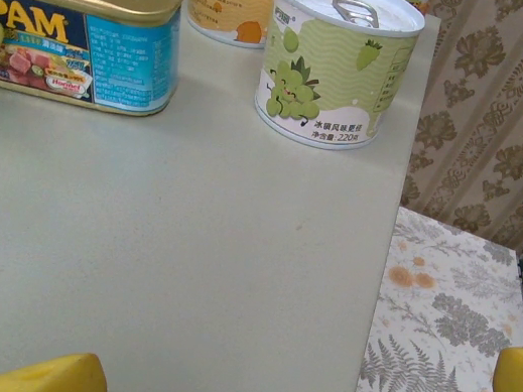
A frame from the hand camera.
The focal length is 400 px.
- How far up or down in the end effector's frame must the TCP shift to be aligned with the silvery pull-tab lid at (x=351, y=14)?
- 8.1 centimeters up
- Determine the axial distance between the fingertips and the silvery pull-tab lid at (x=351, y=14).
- approximately 12.8 centimeters
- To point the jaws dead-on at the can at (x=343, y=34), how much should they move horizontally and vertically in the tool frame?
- 2.0 centimeters right / 7.3 centimeters up
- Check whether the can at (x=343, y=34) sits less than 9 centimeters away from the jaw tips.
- no
